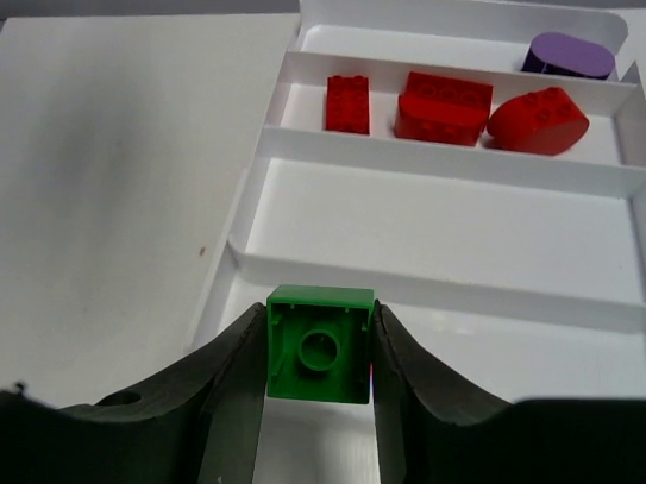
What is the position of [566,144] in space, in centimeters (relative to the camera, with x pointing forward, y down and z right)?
(32.9, -7.0, 17.5)

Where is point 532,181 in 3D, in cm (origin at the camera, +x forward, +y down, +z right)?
(32.0, -4.2, 14.6)

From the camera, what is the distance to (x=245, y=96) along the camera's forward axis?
1.264 feet

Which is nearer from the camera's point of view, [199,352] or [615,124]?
[199,352]

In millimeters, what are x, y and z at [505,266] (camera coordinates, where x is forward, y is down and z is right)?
(296, 16, 118)

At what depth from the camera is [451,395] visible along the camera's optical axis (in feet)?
0.253

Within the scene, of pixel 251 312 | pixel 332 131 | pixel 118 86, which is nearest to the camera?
pixel 251 312

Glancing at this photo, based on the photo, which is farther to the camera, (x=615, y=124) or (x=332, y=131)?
(x=615, y=124)

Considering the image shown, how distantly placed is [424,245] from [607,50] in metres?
0.218

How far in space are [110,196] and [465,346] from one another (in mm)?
264

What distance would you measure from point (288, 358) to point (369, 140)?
0.690ft

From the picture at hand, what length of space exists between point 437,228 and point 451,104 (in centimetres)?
9.1

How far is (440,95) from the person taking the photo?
345mm

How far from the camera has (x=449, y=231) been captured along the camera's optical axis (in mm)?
311

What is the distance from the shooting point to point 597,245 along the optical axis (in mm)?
301

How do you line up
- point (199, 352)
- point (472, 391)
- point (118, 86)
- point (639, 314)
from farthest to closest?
point (118, 86) > point (639, 314) > point (199, 352) > point (472, 391)

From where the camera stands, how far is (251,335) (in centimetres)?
11.6

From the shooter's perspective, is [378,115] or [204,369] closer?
[204,369]

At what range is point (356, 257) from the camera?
303 millimetres

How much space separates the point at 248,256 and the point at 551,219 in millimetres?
205

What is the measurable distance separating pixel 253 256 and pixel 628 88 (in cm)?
29.9

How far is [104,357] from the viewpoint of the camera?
279 millimetres

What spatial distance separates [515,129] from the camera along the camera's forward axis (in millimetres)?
313
